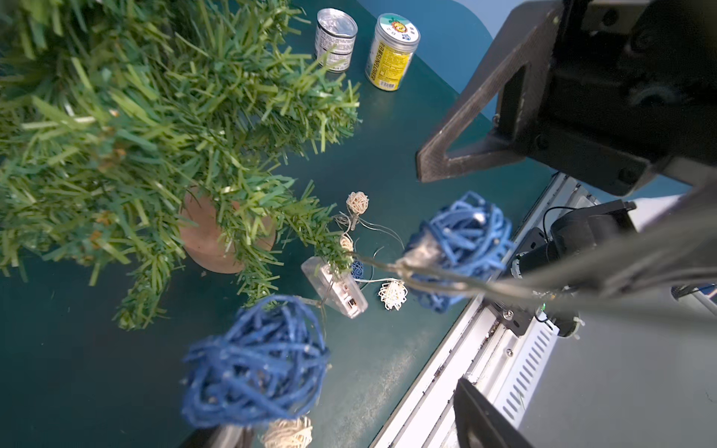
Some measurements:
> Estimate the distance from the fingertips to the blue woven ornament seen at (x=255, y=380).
1.7 inches
